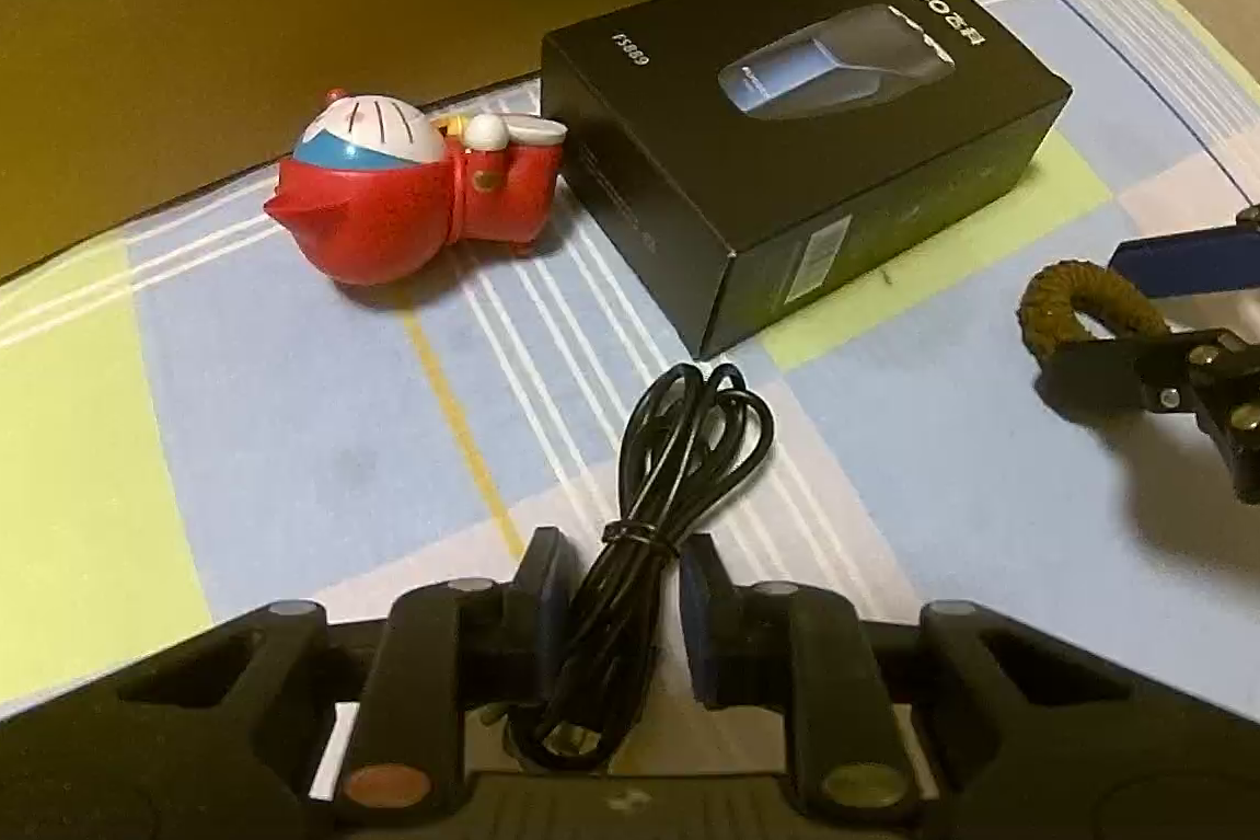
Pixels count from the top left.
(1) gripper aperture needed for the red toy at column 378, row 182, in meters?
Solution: 0.038 m.
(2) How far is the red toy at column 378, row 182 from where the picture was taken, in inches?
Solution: 6.6 in.
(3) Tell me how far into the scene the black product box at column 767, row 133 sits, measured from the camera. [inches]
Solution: 6.9 in.
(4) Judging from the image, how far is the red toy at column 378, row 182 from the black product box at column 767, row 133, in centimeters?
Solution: 8.6 cm.
